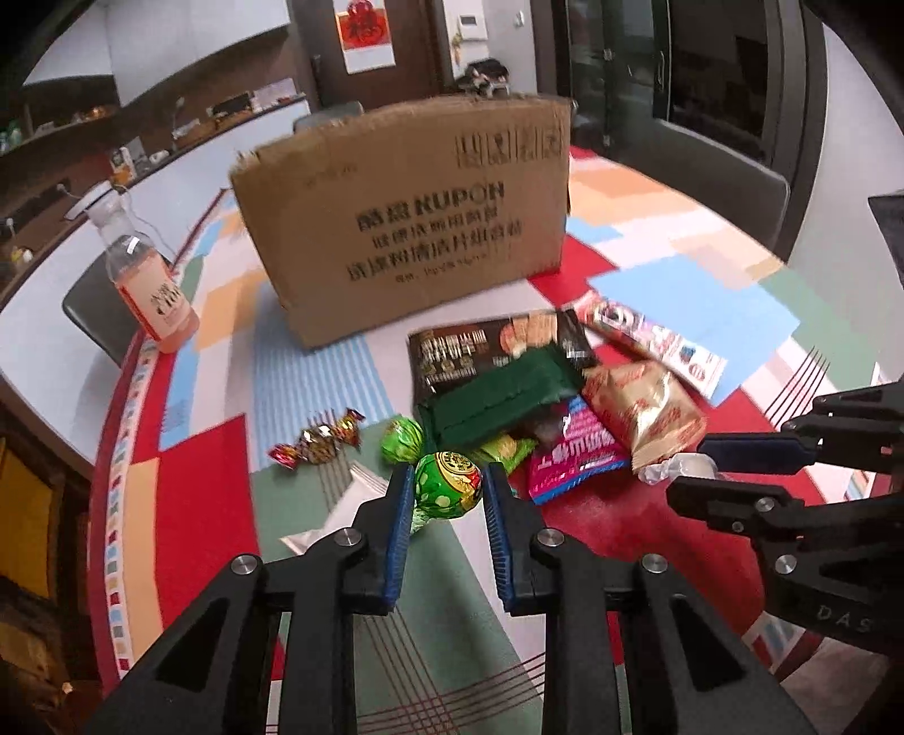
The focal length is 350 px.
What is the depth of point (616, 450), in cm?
15.6
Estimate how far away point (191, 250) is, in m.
0.478
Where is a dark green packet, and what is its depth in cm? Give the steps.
Pixel: (459, 419)
Endpoints: (425, 437), (571, 364)
Size in pixels = √((571 − 425)² + (437 − 364)²) = 163 px
True size ≈ 8.7 cm
Depth = focal length × true size ÷ size in pixels = 350 × 8.7 ÷ 163 = 18.7 cm
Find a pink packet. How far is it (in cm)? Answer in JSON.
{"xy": [585, 450], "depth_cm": 15.8}
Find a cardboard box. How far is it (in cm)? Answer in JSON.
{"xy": [390, 212], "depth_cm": 19.9}
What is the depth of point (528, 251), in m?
0.262
